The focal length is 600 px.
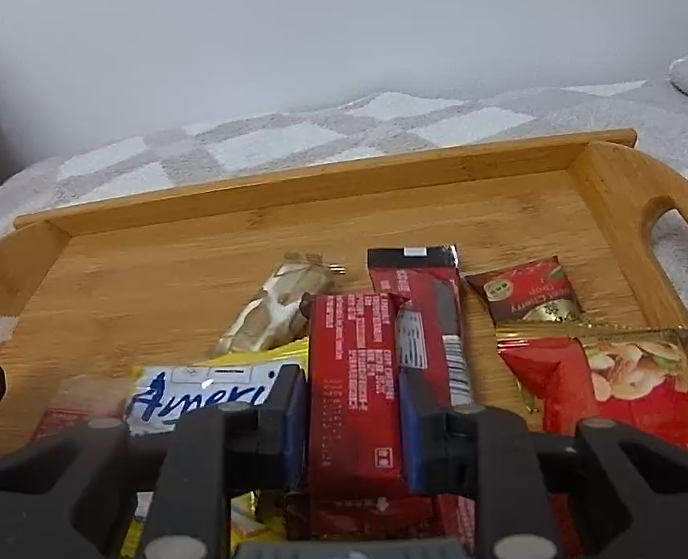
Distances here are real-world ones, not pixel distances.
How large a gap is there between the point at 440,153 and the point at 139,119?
1.306ft

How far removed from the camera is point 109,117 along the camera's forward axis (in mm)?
592

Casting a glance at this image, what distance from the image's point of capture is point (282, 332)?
226 mm

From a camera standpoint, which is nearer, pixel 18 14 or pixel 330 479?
pixel 330 479

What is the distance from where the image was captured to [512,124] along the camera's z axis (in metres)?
0.410

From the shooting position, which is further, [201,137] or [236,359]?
[201,137]

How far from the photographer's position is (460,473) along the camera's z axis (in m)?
0.096

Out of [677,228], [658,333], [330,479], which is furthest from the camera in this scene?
[677,228]

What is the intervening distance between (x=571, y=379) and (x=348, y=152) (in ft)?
0.955

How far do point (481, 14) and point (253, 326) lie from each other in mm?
398

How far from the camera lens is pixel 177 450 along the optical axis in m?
0.082

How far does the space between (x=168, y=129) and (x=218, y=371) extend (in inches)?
18.14

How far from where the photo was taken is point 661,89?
17.41 inches

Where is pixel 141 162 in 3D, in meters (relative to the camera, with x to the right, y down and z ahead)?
(-0.169, -0.095, 0.472)

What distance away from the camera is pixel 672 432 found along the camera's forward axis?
0.131 meters

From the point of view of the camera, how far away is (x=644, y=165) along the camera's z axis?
24.3 cm

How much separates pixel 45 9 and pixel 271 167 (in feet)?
1.136

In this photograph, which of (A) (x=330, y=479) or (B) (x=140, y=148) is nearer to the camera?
(A) (x=330, y=479)

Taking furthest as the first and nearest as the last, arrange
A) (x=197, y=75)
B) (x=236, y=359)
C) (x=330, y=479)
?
1. (x=197, y=75)
2. (x=236, y=359)
3. (x=330, y=479)

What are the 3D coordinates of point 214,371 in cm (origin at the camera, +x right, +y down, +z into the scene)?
(-4.3, 3.1, 19.7)

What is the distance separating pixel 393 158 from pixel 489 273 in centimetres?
10.7

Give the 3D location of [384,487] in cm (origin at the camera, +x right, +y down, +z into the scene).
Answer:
(0.9, 4.4, 12.2)

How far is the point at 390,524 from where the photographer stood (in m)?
0.122
